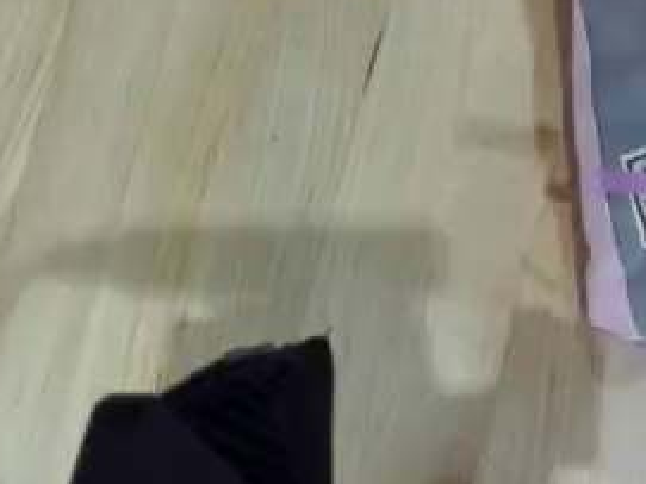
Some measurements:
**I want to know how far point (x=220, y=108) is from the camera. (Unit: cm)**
39.5 centimetres

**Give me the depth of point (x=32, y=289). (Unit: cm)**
38.4 centimetres

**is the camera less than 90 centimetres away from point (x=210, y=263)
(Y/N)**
Y

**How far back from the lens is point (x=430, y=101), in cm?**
39.8 centimetres

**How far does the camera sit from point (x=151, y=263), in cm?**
38.6 centimetres

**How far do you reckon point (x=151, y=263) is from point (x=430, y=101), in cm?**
14.5 centimetres

